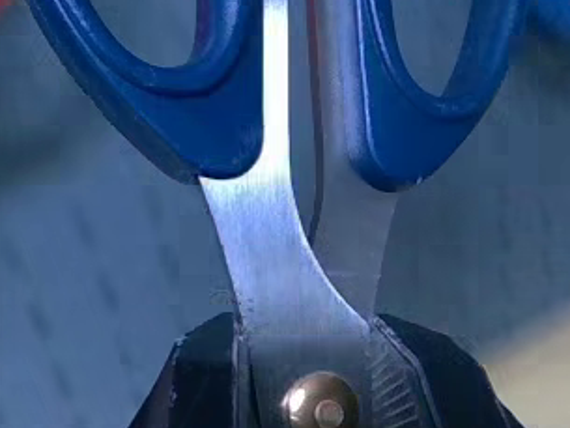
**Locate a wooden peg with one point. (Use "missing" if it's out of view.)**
missing

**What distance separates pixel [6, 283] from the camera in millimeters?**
225

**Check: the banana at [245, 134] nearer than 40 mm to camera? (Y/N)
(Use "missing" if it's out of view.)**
missing

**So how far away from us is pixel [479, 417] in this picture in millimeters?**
75

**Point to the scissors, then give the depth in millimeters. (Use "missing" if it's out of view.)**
[277, 277], 91 mm

